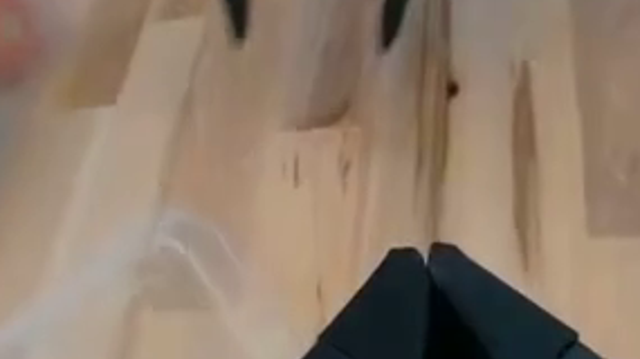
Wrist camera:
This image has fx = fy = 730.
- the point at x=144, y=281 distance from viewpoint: 306 mm
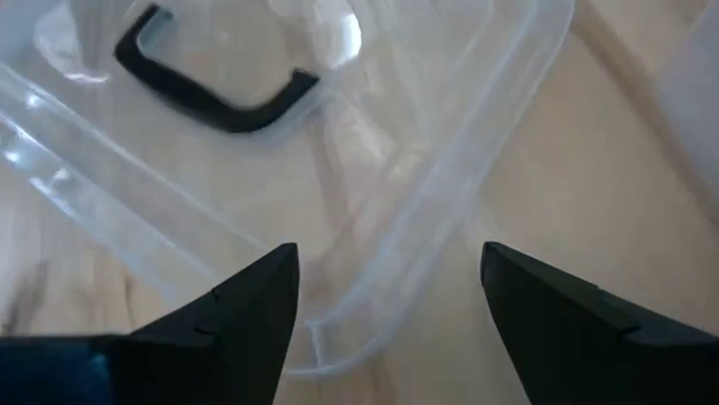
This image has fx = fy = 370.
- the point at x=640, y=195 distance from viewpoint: 128 mm
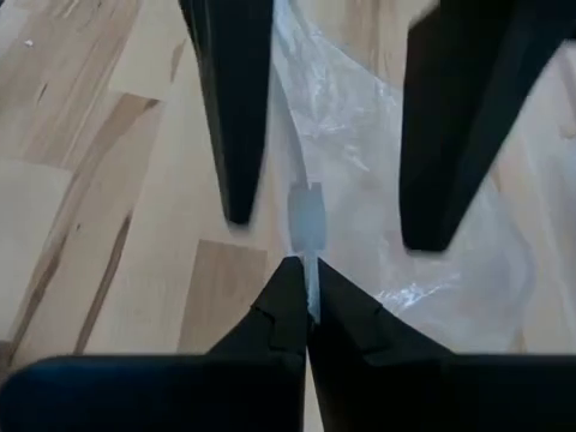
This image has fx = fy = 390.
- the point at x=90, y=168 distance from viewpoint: 247 mm
